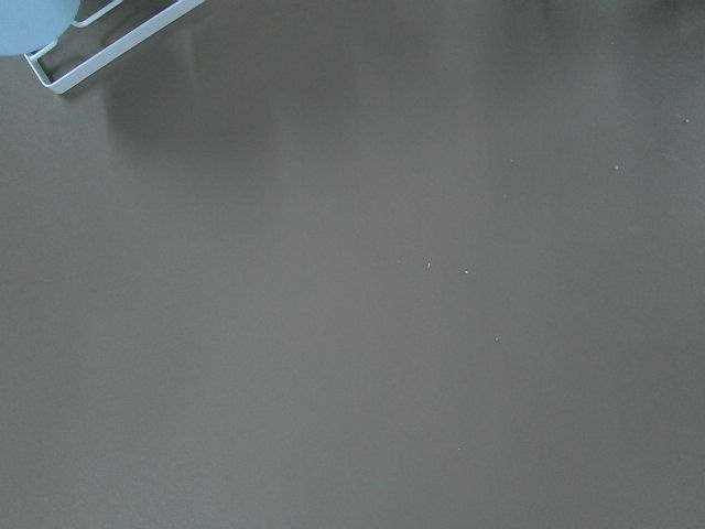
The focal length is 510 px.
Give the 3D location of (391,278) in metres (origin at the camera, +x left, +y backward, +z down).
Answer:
(-0.027, -0.363, 0.008)

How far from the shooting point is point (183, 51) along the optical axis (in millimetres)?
370

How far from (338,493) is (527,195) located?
0.248 metres

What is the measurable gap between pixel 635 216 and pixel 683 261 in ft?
0.153

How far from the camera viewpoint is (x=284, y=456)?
361 millimetres

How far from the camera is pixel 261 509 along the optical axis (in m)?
0.360

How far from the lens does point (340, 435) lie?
361 mm

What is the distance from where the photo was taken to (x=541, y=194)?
1.193 feet

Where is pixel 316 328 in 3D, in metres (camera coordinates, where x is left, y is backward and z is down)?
(0.026, -0.363, 0.044)

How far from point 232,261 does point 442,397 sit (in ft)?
0.578

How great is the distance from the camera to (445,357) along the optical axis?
0.361 metres

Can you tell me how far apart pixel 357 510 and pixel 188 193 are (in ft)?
0.833

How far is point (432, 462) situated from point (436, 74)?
10.83 inches

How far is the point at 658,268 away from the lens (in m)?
0.361

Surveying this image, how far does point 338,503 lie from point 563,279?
223 mm

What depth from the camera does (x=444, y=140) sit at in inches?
14.39

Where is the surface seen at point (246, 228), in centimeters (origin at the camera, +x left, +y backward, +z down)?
(7.6, -36.6, -2.8)

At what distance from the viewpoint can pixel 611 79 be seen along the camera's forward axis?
1.199ft
